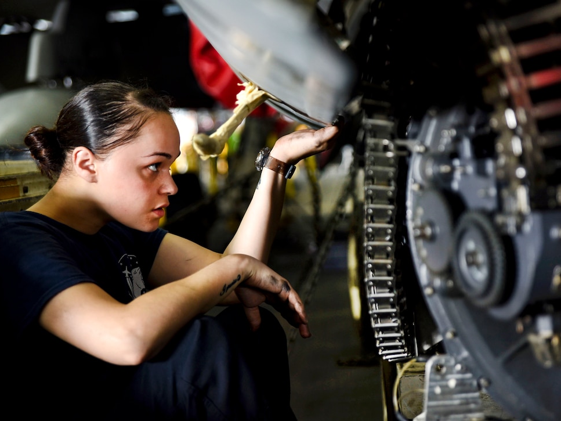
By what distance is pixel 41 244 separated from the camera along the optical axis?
0.74m

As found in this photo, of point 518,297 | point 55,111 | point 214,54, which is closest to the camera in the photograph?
point 518,297

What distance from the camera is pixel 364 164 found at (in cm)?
79

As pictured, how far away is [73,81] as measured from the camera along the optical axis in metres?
2.52

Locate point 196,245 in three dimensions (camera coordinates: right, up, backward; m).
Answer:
(-0.16, -0.06, -1.05)

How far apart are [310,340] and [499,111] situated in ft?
5.16

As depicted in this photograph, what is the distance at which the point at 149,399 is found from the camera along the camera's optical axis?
738mm

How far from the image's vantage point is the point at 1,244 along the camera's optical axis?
757 millimetres

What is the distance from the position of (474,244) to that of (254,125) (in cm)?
379

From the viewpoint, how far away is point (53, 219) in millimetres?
837

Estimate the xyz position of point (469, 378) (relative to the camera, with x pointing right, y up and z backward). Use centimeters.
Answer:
(22, -20, -66)

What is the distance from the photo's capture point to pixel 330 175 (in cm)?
846

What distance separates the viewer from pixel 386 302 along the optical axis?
79 cm

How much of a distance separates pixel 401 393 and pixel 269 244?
0.38 meters

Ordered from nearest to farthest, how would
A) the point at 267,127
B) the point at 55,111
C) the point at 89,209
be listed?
the point at 89,209 → the point at 55,111 → the point at 267,127

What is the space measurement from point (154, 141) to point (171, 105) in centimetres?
19

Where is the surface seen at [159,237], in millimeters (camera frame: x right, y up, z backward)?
(-221, -50, -1034)

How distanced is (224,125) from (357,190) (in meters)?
1.28

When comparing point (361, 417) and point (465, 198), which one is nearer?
point (465, 198)

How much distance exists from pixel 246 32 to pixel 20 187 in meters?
0.78

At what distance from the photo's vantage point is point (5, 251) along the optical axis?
0.75m

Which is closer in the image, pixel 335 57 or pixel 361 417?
pixel 335 57

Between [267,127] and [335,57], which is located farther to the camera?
[267,127]
